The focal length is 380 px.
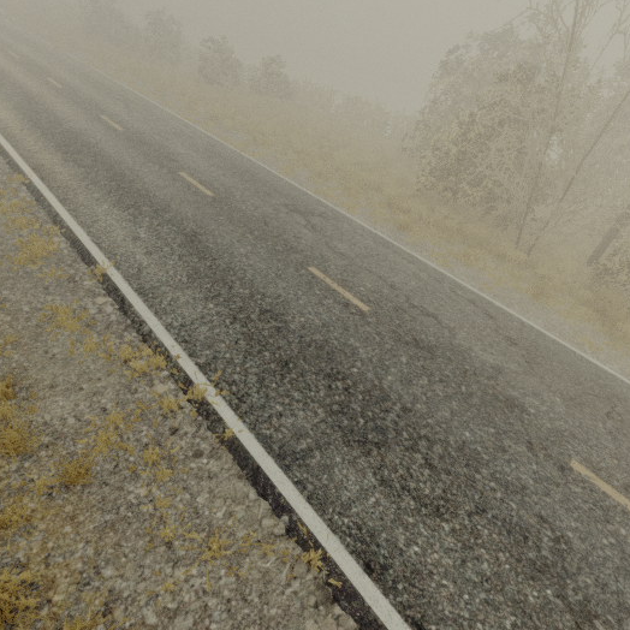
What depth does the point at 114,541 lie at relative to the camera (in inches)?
153

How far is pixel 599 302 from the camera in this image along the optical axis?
10238 mm

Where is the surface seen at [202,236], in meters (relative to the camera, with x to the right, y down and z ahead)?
(-2.55, -1.80, 8.74)

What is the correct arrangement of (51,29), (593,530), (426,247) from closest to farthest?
1. (593,530)
2. (426,247)
3. (51,29)

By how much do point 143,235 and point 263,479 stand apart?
6.07 metres

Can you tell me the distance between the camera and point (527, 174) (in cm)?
1296

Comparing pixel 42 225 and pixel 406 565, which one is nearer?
pixel 406 565

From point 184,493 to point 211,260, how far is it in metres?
4.86

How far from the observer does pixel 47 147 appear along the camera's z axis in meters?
11.1

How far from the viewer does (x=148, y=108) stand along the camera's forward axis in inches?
669

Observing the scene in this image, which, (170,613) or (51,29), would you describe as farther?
(51,29)

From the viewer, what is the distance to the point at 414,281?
30.4 feet

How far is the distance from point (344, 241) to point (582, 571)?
795cm

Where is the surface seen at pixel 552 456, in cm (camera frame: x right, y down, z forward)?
(350, 208, 569)

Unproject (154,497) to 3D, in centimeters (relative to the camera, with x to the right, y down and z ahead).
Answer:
(-179, 203, 431)

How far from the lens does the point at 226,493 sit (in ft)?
14.8

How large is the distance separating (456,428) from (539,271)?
8060 mm

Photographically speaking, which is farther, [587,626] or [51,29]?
[51,29]

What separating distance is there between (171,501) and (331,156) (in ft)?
50.1

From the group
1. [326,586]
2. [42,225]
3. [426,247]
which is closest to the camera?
[326,586]

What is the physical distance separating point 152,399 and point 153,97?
19.8 meters

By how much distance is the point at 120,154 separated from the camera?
11.7m

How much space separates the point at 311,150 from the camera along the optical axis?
17711mm
